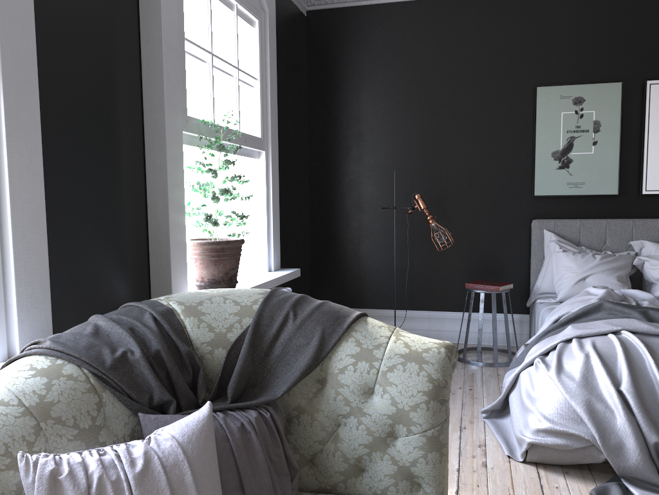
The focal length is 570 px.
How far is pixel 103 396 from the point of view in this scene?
1.71 meters

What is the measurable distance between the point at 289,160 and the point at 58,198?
129 inches

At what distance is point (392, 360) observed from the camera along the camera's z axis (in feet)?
6.80

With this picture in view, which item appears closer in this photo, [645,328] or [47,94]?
[47,94]

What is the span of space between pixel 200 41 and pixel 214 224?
1.17 meters

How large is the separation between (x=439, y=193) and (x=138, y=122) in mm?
3585

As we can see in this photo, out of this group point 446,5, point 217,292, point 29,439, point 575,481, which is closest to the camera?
point 29,439

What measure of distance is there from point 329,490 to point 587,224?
4349 millimetres

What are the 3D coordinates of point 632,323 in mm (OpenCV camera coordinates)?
(1863, 398, 3503)

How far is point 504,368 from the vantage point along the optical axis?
5.06 metres

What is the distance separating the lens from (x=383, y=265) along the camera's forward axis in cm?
614

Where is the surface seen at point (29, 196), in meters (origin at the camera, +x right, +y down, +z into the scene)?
(-1.13, -0.24, 2.14)

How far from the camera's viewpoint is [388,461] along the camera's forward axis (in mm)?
2017

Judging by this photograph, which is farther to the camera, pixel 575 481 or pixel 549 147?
pixel 549 147

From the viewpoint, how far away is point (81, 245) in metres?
2.64

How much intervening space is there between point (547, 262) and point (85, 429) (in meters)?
4.75

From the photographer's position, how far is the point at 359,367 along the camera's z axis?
2079 millimetres

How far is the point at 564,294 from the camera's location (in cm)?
497

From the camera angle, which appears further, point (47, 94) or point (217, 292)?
point (47, 94)

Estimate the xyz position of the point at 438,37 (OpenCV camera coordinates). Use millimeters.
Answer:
(1106, -2239, 5785)

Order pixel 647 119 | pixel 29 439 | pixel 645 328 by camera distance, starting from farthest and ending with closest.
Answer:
pixel 647 119 > pixel 645 328 > pixel 29 439

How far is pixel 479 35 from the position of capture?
569cm

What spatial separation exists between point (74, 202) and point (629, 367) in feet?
9.67
